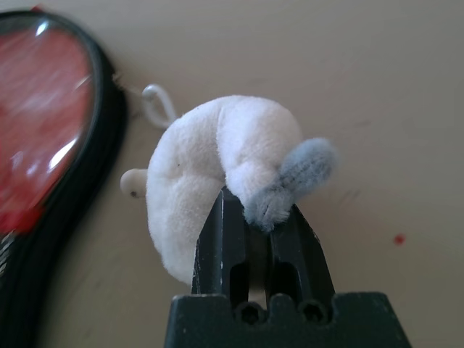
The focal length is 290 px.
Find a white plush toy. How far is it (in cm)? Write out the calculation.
Pixel: (181, 151)
Edges: (148, 226), (297, 124)
Apparent size = √((297 - 148)² + (226 - 124)²) = 181 px
True size ≈ 7.8 cm
Distance = focal length × true size / apparent size = 290 × 7.8 / 181 = 12.5 cm
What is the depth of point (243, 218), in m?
0.093
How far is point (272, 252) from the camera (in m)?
0.084
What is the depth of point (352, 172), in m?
0.147
